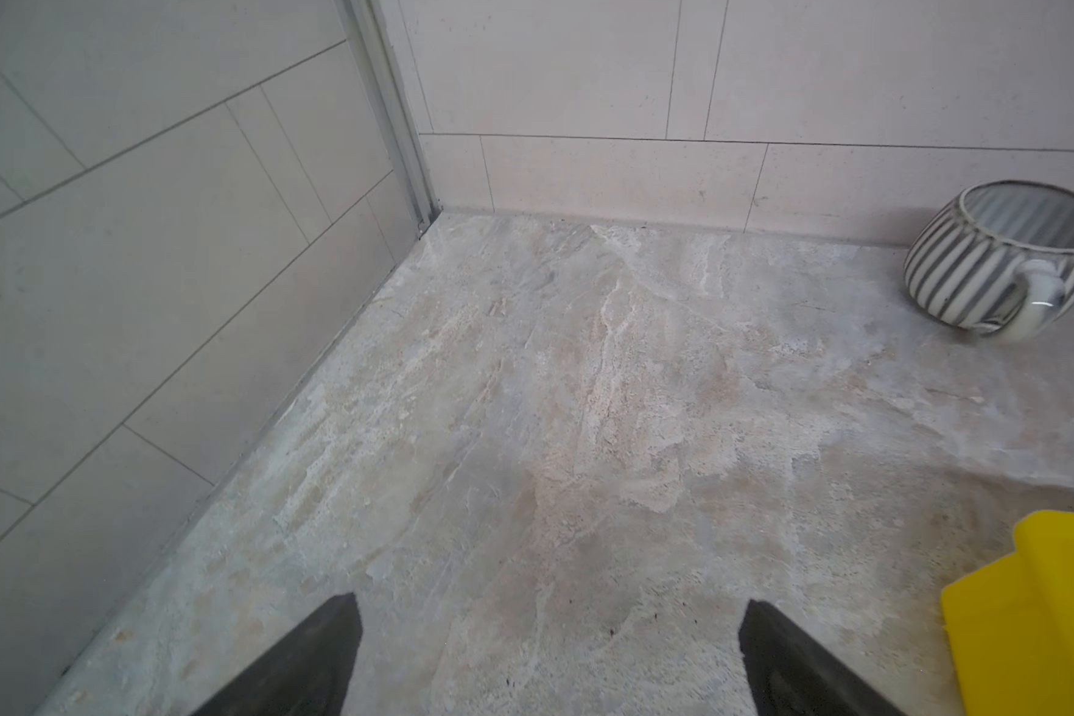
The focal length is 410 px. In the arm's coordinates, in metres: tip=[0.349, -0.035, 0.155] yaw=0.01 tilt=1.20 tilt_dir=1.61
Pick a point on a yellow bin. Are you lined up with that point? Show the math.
Yellow bin: pixel (1035, 679)
Going straight down, the gripper lands at: (582, 681)
Error right in the picture ≈ 0.171 m
Error up in the picture ≈ -0.006 m
Picture right, in the arm's axes = (cos(yaw), sin(yaw)) = (cos(0.01), sin(0.01)) = (1.000, 0.010)
Picture up, in the arm's axes = (-sin(yaw), cos(yaw)) = (-0.010, 1.000)
Move = error right × picture right + error up × picture up = 0.171 × (1.000, 0.010) + (-0.006) × (-0.010, 1.000) = (0.171, -0.004) m
New position = tip + move = (0.349, -0.035) + (0.171, -0.004) = (0.520, -0.039) m
Distance to move = √(0.171² + (-0.004)²) = 0.171 m
Lined up (within 0.02 m)? 0.171 ≥ 0.02, so no
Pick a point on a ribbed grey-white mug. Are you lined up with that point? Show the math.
Ribbed grey-white mug: pixel (1010, 255)
Going straight down, the gripper lands at: (582, 681)
Error right in the picture ≈ 0.283 m
Error up in the picture ≈ 0.196 m
Picture right, in the arm's axes = (cos(yaw), sin(yaw)) = (cos(0.01), sin(0.01)) = (1.000, 0.010)
Picture up, in the arm's axes = (-sin(yaw), cos(yaw)) = (-0.010, 1.000)
Move = error right × picture right + error up × picture up = 0.283 × (1.000, 0.010) + 0.196 × (-0.010, 1.000) = (0.281, 0.199) m
New position = tip + move = (0.349, -0.035) + (0.281, 0.199) = (0.630, 0.164) m
Distance to move = √(0.281² + 0.199²) = 0.344 m
Lined up (within 0.02 m)? 0.344 ≥ 0.02, so no
